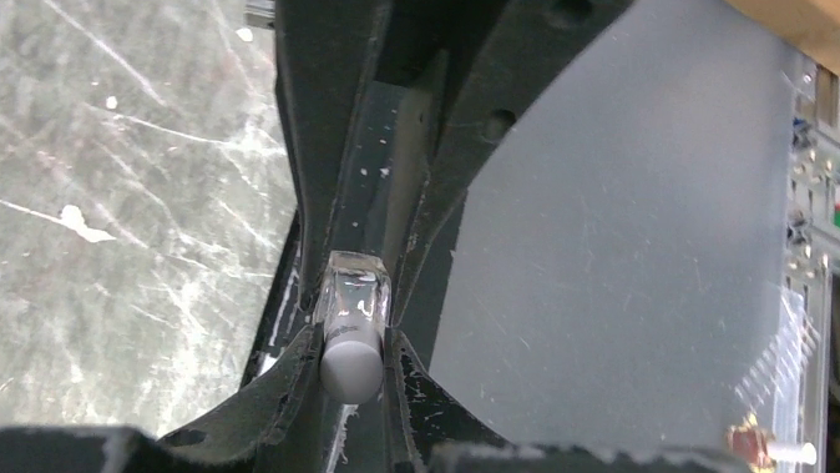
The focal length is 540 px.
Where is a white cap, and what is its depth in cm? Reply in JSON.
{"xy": [352, 358], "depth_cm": 12.3}
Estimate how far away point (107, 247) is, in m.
0.332
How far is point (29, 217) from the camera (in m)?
0.319
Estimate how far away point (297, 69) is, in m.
0.108
